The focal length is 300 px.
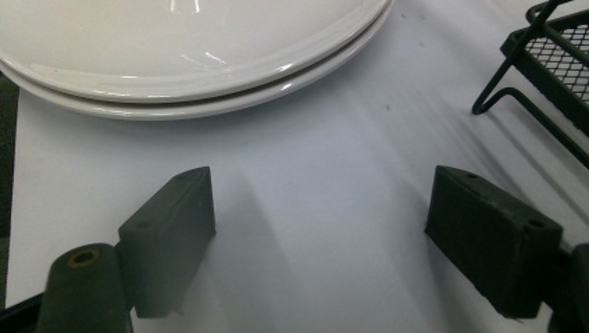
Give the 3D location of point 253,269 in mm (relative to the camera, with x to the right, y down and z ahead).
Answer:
(-13, 34, 99)

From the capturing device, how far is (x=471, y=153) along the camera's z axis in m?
0.12

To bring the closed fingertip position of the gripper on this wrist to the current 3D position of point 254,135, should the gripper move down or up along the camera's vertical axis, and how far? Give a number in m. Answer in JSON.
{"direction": "up", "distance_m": 0.019}

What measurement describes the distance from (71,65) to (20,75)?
1.9cm

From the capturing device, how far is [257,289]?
0.316ft

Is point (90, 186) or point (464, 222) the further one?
point (90, 186)

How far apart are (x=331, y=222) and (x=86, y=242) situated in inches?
3.39

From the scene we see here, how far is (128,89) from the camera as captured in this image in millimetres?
102

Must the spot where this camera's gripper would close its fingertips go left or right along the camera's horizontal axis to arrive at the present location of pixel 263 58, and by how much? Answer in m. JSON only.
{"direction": "left", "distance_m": 0.020}

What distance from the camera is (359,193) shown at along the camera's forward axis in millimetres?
111

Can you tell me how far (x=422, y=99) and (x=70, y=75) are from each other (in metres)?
0.14

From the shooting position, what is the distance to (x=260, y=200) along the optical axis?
0.11 metres

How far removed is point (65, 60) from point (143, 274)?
12.0cm

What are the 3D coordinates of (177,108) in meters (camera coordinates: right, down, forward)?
(-0.041, -0.020, 0.106)

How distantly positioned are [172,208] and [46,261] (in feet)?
0.23

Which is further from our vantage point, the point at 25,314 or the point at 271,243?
the point at 271,243

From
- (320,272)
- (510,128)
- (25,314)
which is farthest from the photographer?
(510,128)

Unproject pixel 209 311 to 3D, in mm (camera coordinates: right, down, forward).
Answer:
(-26, 45, 93)

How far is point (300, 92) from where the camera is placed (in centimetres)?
13.5

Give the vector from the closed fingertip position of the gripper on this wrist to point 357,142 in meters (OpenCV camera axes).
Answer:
(0.017, -0.016, 0.009)

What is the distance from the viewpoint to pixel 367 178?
0.11 m

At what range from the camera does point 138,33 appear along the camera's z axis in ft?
0.49

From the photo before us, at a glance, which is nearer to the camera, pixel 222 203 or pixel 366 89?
pixel 222 203

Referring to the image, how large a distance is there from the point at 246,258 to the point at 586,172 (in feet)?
0.42

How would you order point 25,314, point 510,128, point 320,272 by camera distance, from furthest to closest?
point 510,128 → point 320,272 → point 25,314

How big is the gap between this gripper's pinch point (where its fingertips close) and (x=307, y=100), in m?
0.04

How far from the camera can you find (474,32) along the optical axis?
0.15m
